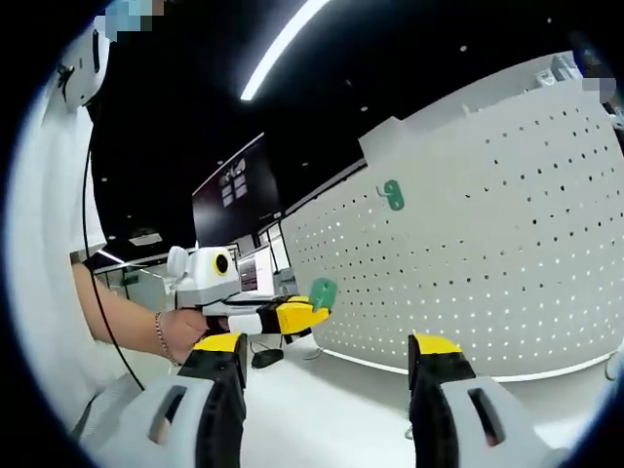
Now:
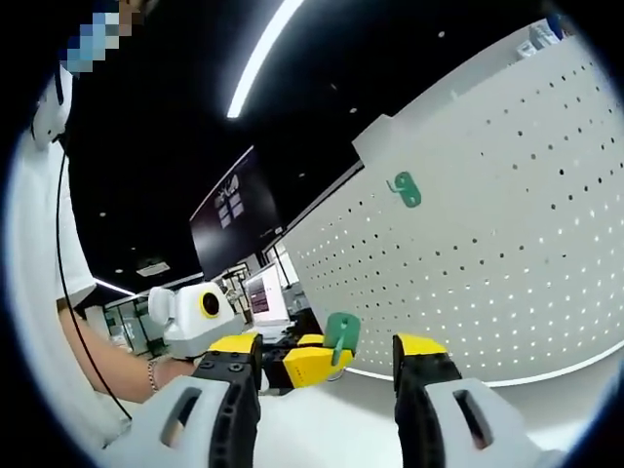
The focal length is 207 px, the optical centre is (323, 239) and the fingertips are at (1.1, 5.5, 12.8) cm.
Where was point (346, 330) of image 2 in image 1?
[326, 292]
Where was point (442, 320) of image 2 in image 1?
[418, 310]
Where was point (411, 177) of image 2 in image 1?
[399, 186]
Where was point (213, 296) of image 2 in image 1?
[224, 258]
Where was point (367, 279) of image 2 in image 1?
[351, 267]
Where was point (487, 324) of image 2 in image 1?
[466, 318]
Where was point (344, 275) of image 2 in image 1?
[332, 261]
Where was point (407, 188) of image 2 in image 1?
[393, 194]
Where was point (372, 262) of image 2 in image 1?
[358, 253]
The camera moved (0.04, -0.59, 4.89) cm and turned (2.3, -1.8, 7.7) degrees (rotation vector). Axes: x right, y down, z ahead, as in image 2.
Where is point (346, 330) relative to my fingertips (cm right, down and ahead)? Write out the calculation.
Match in image 1: (326, 292)
Lens distortion: too large to triangulate
Depth ≈ 12.6 cm
Right of the camera ≈ 1.5 cm
Down from the camera ≈ 6.0 cm
Offset = (right, down, depth) - fingertips = (1.5, 6.0, 12.6) - (1.1, 5.5, 12.8) = (0.4, 0.5, -0.2) cm
Between the fingers? yes
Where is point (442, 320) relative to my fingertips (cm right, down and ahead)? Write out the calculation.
Match in image 1: (418, 310)
Lens distortion: too large to triangulate
Depth ≈ 23.0 cm
Right of the camera ≈ 16.0 cm
Down from the camera ≈ 10.9 cm
Offset = (right, down, depth) - fingertips = (16.0, 10.9, 23.0) - (1.1, 5.5, 12.8) = (14.9, 5.4, 10.2) cm
Between the fingers? no
